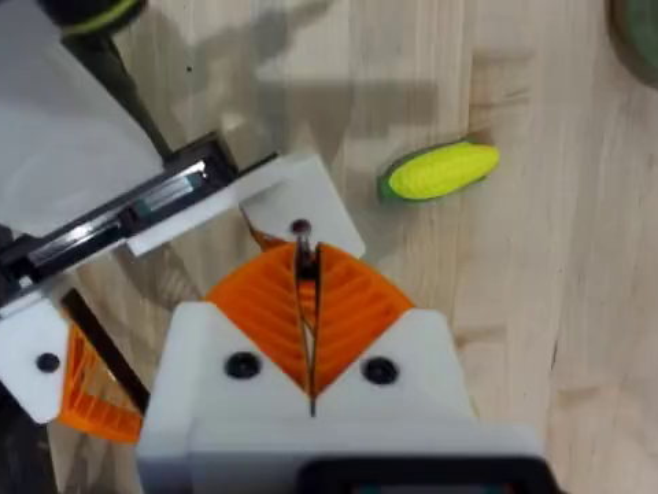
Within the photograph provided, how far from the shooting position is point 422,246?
16.25 inches

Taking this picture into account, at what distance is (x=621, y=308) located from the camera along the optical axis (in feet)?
1.45

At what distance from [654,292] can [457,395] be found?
0.39 meters

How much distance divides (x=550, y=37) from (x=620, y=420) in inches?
13.45

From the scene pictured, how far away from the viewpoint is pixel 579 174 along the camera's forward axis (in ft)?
1.33

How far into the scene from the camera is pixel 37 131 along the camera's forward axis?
0.14 metres

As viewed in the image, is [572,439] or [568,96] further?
[572,439]

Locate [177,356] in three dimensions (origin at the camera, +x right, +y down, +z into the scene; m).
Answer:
(-0.043, 0.031, 0.139)

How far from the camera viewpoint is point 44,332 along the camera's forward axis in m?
0.22

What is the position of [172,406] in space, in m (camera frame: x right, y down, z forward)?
(-0.038, 0.039, 0.121)

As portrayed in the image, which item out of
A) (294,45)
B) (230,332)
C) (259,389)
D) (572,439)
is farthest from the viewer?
(572,439)

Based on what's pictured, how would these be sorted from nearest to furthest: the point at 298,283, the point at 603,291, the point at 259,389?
the point at 259,389 → the point at 298,283 → the point at 603,291

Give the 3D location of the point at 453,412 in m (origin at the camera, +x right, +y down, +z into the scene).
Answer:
(0.031, 0.041, 0.127)

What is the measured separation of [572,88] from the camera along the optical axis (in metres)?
0.39

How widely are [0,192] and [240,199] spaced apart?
0.08 meters

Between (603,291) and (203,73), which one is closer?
(203,73)

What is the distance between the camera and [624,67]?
386 millimetres

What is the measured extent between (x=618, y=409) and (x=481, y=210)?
23.2 centimetres

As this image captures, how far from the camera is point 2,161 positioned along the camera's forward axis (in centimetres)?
13.8

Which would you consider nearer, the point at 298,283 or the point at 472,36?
the point at 298,283

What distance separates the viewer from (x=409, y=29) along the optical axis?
366 mm

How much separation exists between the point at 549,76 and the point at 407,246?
165 mm

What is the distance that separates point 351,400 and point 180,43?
1.033 feet
